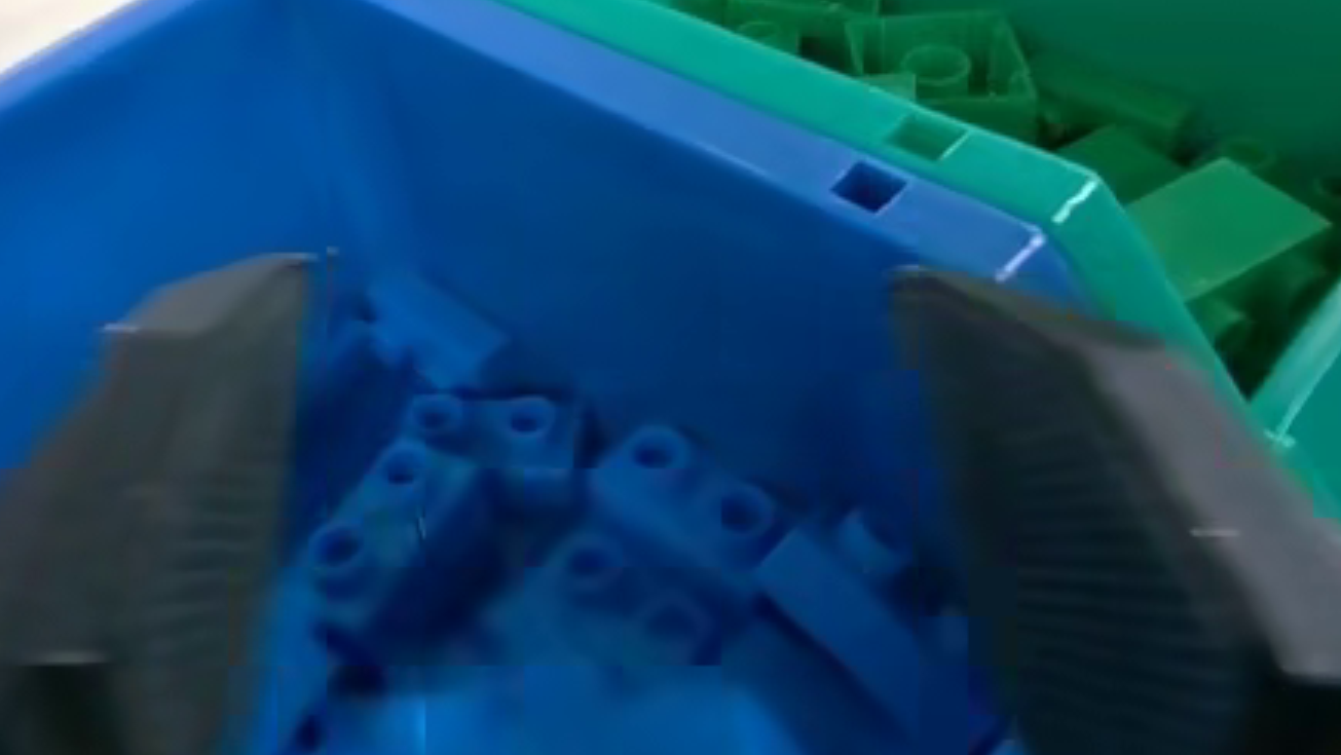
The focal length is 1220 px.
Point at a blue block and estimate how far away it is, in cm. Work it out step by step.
Position in the image: (704, 522)
Opposite edges: (656, 557), (719, 469)
Size in pixels = √((719 − 656)² + (557 − 469)²) = 108 px
Real size ≈ 1.7 cm
Distance = focal length × real size / size in pixels = 1220 × 1.7 / 108 = 19.2 cm
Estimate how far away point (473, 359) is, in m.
0.226
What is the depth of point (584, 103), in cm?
17.0
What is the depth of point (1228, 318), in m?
0.180
